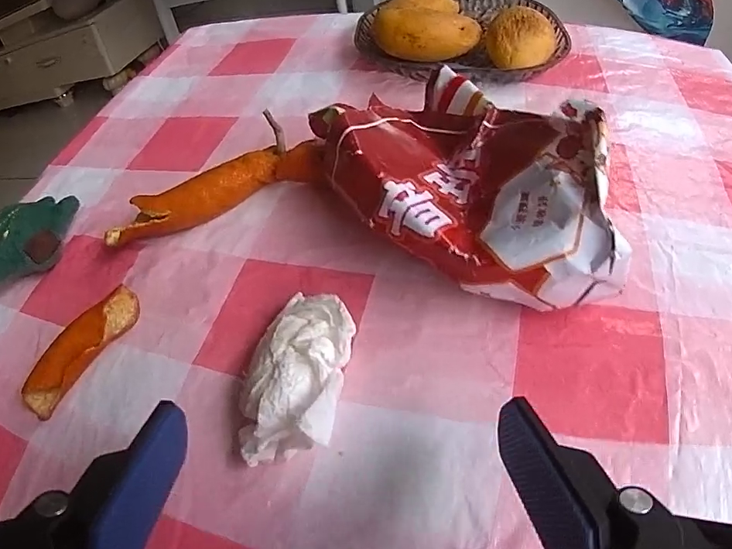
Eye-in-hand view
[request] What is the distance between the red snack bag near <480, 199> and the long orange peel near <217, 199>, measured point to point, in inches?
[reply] 4.6
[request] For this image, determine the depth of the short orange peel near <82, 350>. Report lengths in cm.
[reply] 16.6
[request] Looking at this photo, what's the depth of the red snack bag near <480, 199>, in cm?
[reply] 16.2
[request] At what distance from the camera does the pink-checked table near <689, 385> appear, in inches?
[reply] 5.1
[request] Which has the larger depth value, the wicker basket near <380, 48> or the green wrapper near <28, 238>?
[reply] wicker basket
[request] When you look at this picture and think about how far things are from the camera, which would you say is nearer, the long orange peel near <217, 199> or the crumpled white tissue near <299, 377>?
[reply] crumpled white tissue
